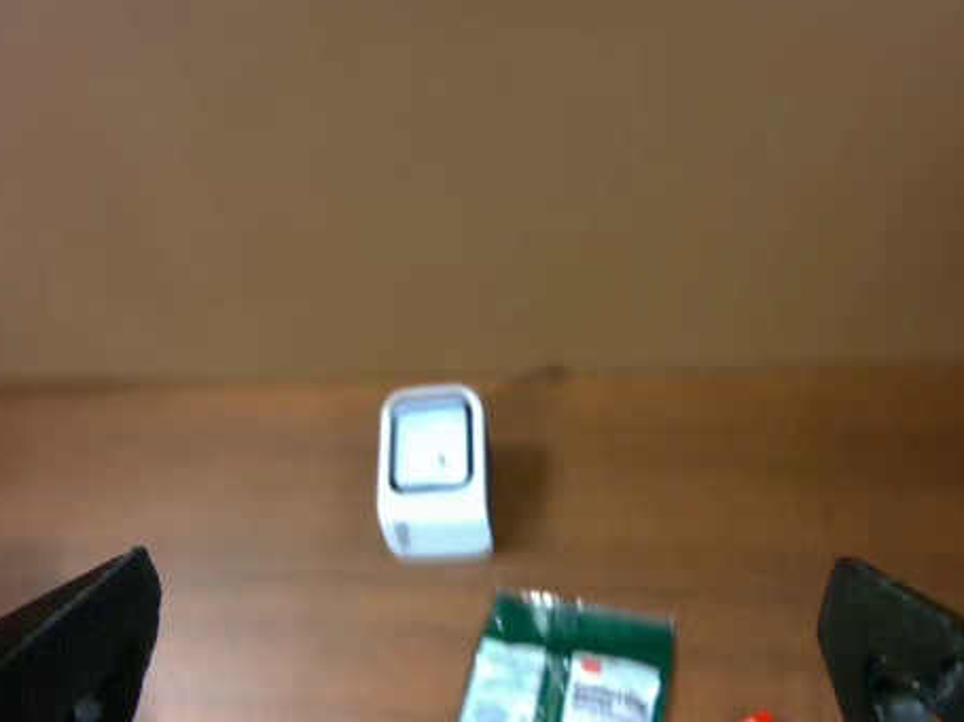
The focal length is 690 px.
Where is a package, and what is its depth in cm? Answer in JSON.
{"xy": [573, 661], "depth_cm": 49.8}
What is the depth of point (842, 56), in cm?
46.1
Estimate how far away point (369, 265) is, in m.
0.640
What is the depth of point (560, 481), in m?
0.620
